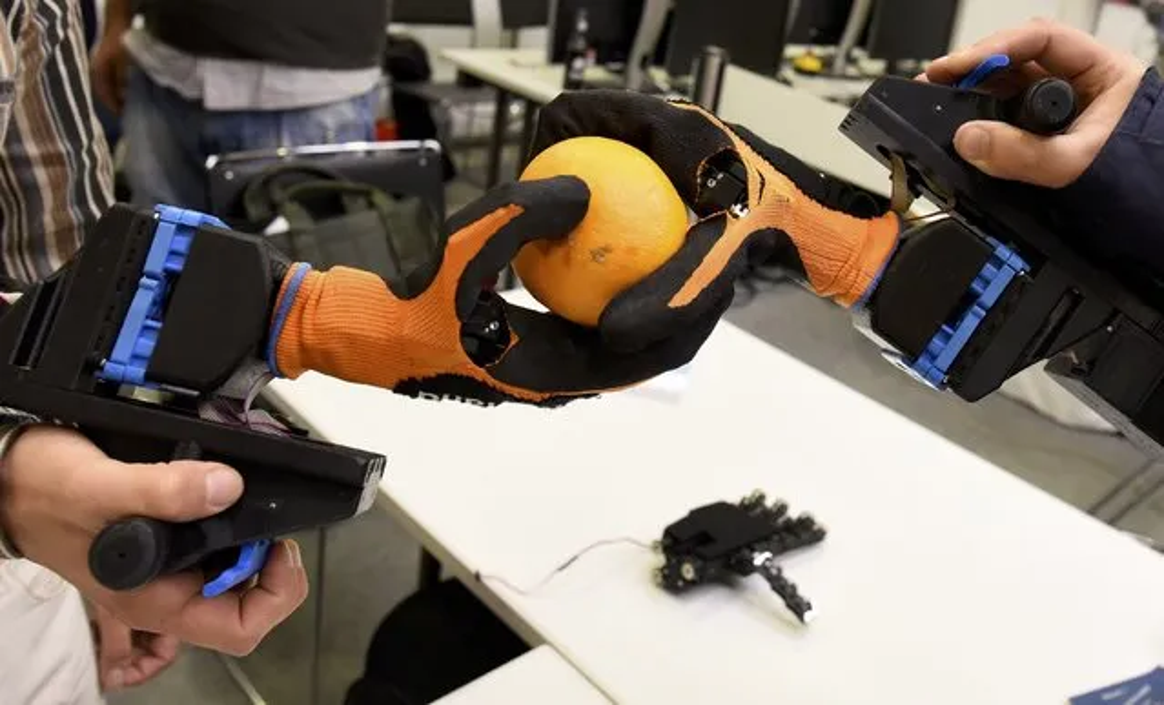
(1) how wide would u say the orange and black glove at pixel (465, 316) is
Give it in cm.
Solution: Best guess: 10.3 centimetres.
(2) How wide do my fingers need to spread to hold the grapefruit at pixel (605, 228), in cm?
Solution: It's about 9.9 centimetres across.
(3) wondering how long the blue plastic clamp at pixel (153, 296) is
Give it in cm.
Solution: It comes to about 9.9 centimetres.
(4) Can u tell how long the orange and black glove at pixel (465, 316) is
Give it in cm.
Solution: My estimate is 24.7 centimetres.
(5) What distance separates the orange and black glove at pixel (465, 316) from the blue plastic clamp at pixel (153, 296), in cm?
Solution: Around 16.8 centimetres, point to point.
